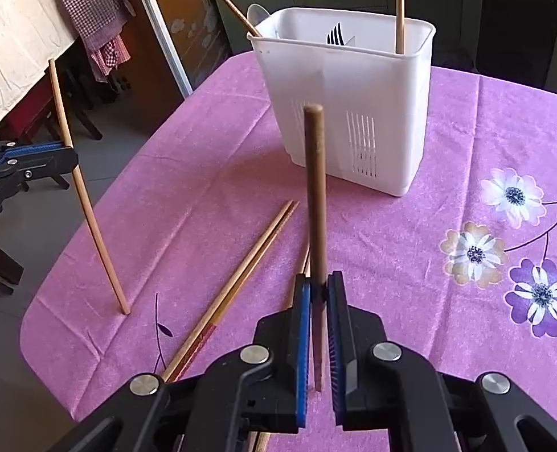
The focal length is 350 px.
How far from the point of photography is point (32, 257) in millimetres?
1466

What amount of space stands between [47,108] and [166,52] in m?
0.871

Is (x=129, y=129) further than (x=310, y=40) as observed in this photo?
Yes

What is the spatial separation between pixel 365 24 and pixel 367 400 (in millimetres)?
272

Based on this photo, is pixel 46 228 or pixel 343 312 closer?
pixel 343 312

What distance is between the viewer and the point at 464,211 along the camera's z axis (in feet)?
0.968

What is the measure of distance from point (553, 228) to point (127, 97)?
2394 mm

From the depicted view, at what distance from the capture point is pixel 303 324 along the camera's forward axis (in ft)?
0.318

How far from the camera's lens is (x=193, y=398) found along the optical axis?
0.070 m

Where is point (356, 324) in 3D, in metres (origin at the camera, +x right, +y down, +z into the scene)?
(0.021, 0.028, 0.095)

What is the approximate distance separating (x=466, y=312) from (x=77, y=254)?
420 mm

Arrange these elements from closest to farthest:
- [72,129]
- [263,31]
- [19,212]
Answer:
[263,31] → [19,212] → [72,129]

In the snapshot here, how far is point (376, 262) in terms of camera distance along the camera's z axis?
0.291m

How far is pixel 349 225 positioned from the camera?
31.8 centimetres

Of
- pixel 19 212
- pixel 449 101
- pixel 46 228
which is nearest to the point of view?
pixel 449 101

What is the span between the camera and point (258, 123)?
0.433m

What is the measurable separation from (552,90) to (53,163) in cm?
115.0

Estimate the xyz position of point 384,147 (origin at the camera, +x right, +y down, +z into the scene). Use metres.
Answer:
(0.086, -0.064, 0.274)

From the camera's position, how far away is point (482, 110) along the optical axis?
1.184 feet

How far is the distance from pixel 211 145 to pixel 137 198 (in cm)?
11.4

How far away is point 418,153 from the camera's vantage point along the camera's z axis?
11.75 inches

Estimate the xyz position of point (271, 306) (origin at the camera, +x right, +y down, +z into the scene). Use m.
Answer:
(-0.006, 0.068, 0.292)

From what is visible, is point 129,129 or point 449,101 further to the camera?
point 129,129
